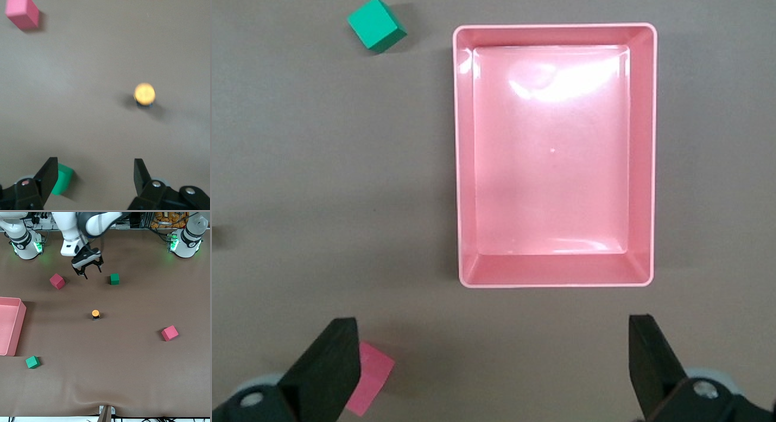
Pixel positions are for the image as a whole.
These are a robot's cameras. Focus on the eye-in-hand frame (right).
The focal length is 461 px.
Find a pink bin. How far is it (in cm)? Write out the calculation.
Location: (556, 29)
Opposite edges: (555, 25), (555, 287)
Span in the image = 287 - 25 = 262 px
Actual span ≈ 32.4 cm
Depth = focal length × actual span / span in the image = 461 × 32.4 / 262 = 57.0 cm
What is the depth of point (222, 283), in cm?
68.1
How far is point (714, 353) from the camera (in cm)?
67.7
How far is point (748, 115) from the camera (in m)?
0.64
